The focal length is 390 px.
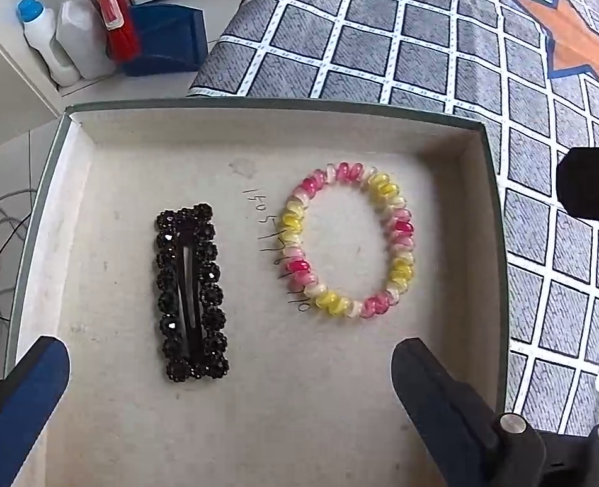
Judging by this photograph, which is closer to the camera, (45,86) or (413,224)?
(413,224)

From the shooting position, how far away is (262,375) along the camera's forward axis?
0.547ft

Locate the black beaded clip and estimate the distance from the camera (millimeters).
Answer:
(189, 293), 168 millimeters

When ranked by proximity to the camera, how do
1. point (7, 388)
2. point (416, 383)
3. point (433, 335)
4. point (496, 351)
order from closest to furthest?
point (7, 388)
point (416, 383)
point (496, 351)
point (433, 335)

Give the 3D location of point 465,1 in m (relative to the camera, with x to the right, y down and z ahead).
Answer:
(0.140, -0.184, 0.243)

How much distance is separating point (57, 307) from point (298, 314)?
0.122 metres

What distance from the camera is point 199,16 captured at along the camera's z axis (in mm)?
912

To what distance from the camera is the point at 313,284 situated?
17.5cm

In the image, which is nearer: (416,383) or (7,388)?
(7,388)

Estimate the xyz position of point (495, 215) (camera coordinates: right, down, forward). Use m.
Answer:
(0.090, -0.011, 0.162)

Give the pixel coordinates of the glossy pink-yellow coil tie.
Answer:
[353, 239]

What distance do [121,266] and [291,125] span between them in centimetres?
11.0

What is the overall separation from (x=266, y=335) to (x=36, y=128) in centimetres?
101.0

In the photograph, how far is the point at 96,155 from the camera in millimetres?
192

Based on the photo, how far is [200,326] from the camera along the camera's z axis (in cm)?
16.4

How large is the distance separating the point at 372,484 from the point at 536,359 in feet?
0.353

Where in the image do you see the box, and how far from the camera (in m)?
(274, 106), 0.174 m

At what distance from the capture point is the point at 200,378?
16.1 cm

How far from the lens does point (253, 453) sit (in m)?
0.157

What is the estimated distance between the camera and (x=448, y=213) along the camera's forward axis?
0.625ft
